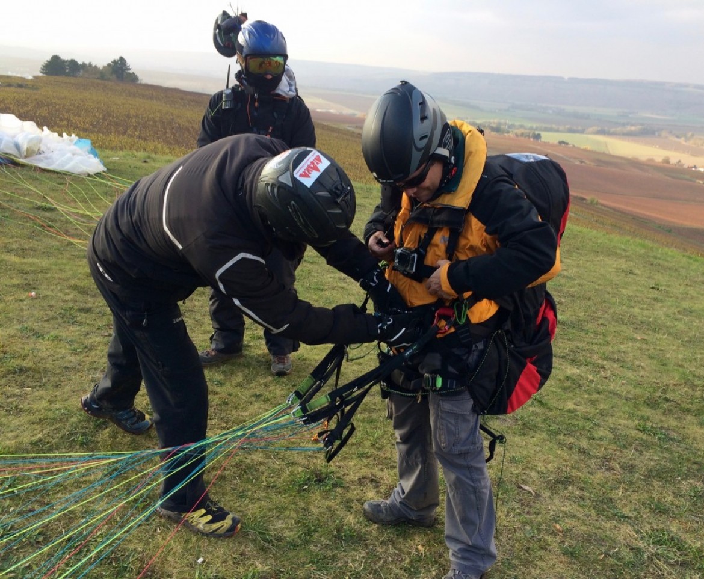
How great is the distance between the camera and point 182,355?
3.36 meters

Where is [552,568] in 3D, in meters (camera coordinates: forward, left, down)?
(3.52, -1.25, 1.75)

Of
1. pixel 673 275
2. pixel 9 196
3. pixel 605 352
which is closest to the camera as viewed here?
pixel 605 352

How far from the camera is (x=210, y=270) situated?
2621 mm

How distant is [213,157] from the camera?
281 centimetres

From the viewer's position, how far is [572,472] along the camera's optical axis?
453 cm

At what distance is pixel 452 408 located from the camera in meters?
3.02

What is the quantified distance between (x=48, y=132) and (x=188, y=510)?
41.4 ft

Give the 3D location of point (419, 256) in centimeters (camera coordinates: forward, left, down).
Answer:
(292, -35, -17)

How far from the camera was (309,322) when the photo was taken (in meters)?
2.84

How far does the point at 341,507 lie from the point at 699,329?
7234 millimetres

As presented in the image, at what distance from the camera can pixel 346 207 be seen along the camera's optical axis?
2.65 meters

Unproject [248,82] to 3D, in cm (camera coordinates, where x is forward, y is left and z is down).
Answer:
(525, 97, -194)

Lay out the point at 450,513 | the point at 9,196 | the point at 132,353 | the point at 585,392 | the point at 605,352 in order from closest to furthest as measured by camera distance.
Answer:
the point at 450,513 < the point at 132,353 < the point at 585,392 < the point at 605,352 < the point at 9,196

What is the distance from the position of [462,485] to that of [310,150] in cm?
193

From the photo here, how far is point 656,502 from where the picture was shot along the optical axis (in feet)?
13.9

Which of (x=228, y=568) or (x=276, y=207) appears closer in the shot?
(x=276, y=207)

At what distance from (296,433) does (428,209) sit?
2.56 meters

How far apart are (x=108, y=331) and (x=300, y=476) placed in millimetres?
2975

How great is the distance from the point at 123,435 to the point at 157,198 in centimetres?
228

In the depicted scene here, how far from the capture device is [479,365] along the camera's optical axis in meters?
2.99

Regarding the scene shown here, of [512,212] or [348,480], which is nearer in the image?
[512,212]
